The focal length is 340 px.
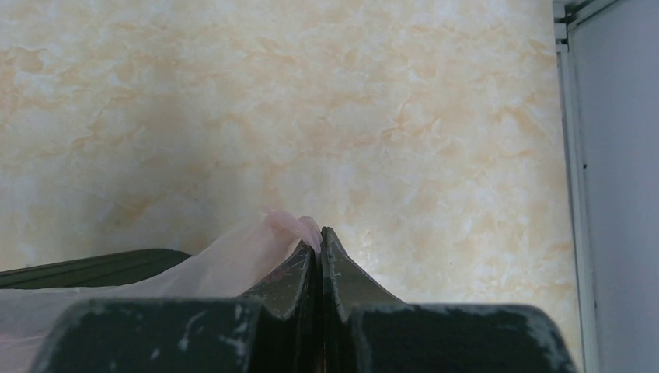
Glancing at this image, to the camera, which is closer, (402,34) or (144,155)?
(144,155)

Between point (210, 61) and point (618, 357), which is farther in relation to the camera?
point (618, 357)

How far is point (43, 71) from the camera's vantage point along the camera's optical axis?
1.206 feet

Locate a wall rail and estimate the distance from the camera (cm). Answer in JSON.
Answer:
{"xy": [572, 155], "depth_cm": 45.7}

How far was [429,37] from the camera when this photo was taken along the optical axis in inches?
16.70

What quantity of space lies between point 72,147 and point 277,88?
237 millimetres

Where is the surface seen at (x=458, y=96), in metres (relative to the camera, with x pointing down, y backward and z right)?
(-0.117, -0.426, 0.163)

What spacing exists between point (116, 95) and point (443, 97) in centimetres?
38.7

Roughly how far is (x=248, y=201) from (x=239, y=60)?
0.547 ft

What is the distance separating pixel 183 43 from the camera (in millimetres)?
387

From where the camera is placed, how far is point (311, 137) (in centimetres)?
40.1

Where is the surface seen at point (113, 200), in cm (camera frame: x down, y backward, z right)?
(1.4, -37.1, -24.2)

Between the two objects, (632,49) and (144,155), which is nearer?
(144,155)

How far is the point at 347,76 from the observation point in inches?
16.11

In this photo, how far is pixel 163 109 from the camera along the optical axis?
38.1cm

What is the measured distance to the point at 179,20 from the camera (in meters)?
0.39

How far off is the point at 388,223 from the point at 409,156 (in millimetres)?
86

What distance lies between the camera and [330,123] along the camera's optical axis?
0.40 m
